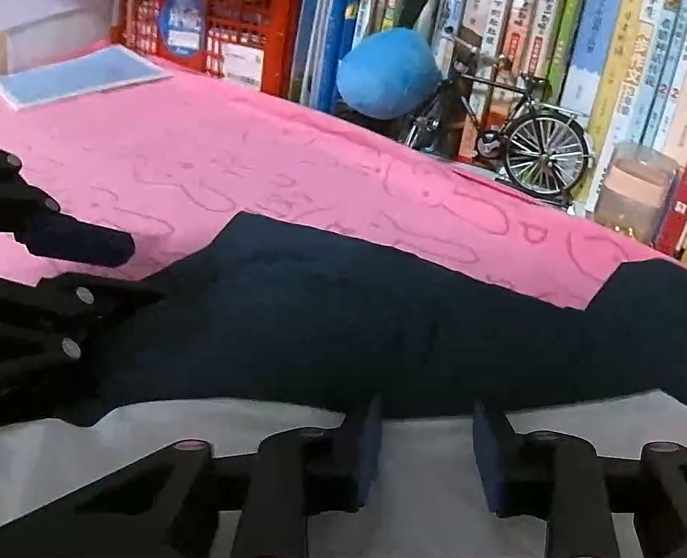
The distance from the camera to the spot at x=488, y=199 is 36.1 centimetres.
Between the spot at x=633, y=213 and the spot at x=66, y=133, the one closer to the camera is the spot at x=633, y=213.
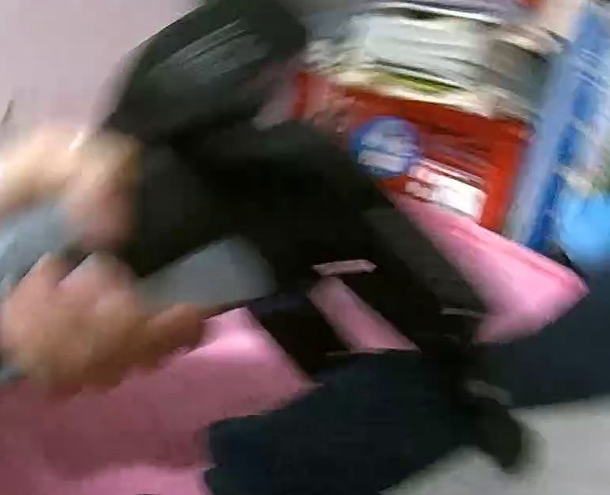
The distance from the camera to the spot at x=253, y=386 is 26.6 centimetres.
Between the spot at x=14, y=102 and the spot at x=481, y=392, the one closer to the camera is the spot at x=481, y=392.
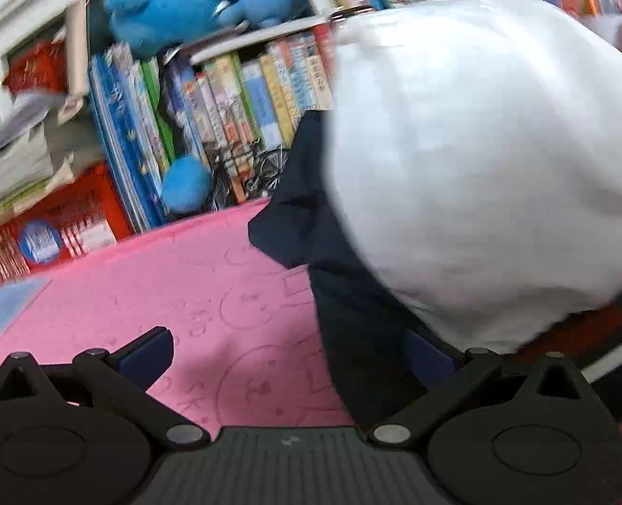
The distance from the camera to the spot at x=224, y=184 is 49.1 centimetres.
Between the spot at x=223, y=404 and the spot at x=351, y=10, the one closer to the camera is the spot at x=223, y=404.
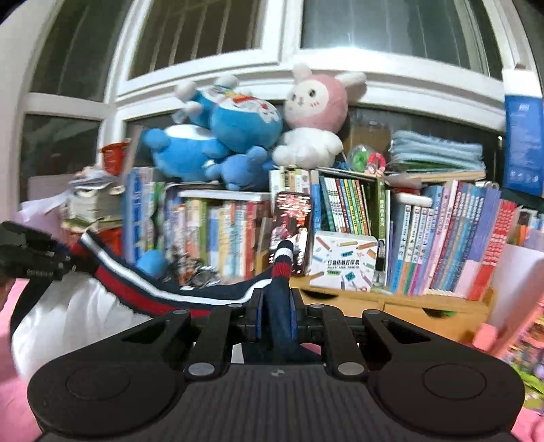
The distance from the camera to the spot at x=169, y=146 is 50.9 centimetres.
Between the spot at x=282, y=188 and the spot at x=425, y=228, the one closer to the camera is the spot at x=425, y=228.
